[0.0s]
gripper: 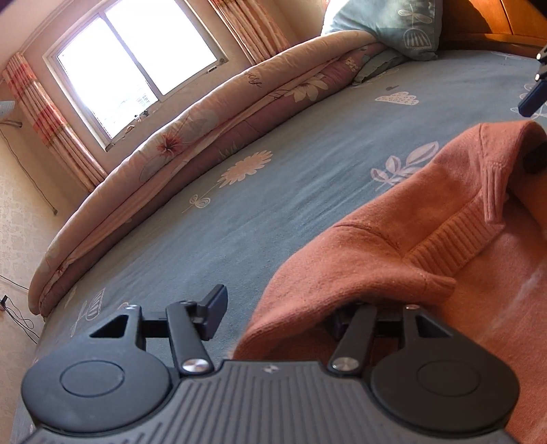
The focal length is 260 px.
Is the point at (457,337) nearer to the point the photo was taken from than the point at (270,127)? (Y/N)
Y
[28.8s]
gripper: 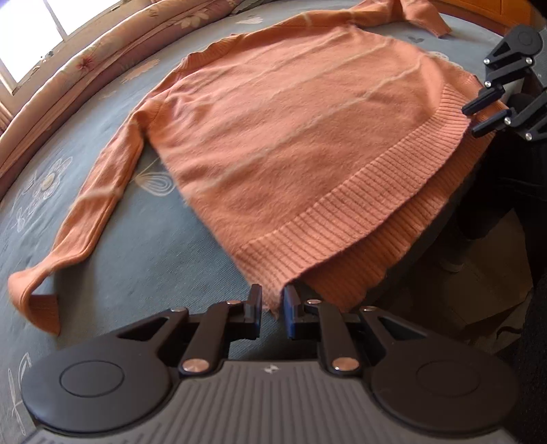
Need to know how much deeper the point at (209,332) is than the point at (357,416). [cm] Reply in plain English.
Compared with the point at (357,416), the point at (209,332) is farther from the lens by 3.7 centimetres.
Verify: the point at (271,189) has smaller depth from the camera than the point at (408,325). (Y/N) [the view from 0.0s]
N
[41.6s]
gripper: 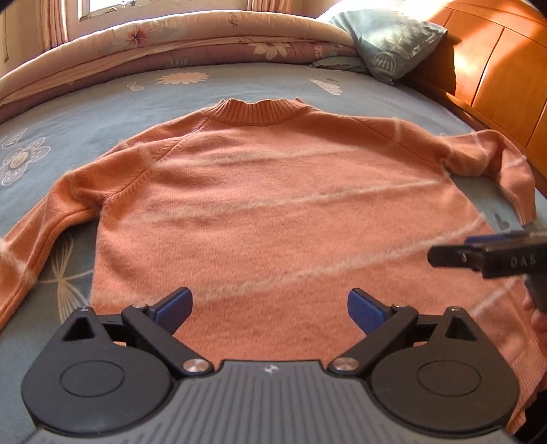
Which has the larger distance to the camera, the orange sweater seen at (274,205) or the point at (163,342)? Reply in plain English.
Between the orange sweater seen at (274,205) and the point at (163,342), the greater distance from the camera belongs to the orange sweater seen at (274,205).
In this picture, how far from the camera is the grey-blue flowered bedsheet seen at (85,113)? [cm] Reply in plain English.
The grey-blue flowered bedsheet seen at (85,113) appears at a camera distance of 42.6 centimetres.
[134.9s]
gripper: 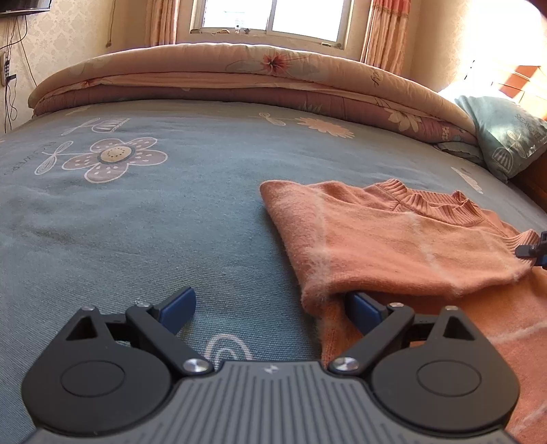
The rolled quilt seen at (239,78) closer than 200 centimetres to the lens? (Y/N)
Y
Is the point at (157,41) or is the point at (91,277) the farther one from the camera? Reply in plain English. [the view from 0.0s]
Between the point at (157,41) and the point at (91,277), the more distant from the lens is the point at (157,41).
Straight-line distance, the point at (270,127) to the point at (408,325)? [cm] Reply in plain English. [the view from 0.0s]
Taking depth into account, the point at (270,127) and the point at (408,325) are 75.9 centimetres apart.
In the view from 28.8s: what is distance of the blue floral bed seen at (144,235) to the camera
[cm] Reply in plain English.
The blue floral bed seen at (144,235) has a depth from the camera of 24.6 centimetres.
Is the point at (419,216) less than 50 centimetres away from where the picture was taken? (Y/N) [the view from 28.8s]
Y
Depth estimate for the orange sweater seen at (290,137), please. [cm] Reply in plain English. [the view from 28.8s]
Measured from the camera, the orange sweater seen at (290,137) is 25.4 centimetres away.
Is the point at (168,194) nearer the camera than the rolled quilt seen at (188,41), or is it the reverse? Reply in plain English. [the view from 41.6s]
In the comparison between the point at (168,194) and the rolled quilt seen at (188,41), the closer to the camera is the point at (168,194).
